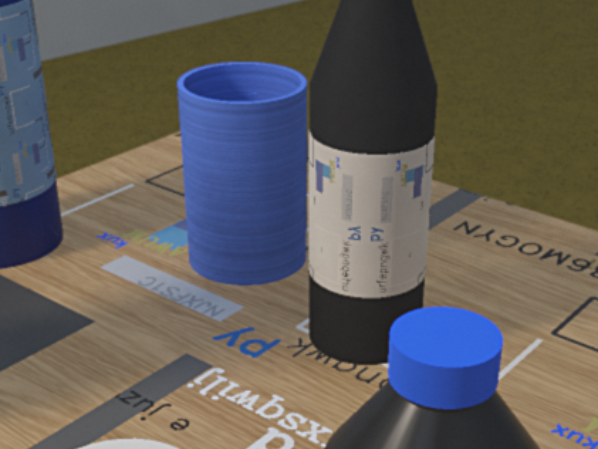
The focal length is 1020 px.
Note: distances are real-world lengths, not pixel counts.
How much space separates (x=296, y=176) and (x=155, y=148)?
228 mm

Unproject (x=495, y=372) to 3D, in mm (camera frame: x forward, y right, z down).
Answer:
(262, 51, 39)

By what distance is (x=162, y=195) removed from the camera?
70.1 cm

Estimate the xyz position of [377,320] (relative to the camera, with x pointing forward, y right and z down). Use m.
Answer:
(0.503, 0.039, 0.048)

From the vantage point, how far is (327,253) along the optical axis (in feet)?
1.629

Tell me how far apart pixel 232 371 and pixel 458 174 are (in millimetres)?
2371

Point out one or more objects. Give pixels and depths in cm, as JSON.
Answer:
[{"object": "mug", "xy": [245, 171], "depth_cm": 55.8}]

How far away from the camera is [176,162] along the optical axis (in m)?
0.752

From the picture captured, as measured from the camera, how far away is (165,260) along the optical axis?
0.617m

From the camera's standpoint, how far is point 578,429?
1.528ft

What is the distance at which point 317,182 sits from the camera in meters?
0.487

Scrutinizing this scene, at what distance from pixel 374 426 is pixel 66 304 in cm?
33.3

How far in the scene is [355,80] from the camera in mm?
455

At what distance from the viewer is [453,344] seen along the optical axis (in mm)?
264

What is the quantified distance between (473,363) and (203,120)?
0.323 meters
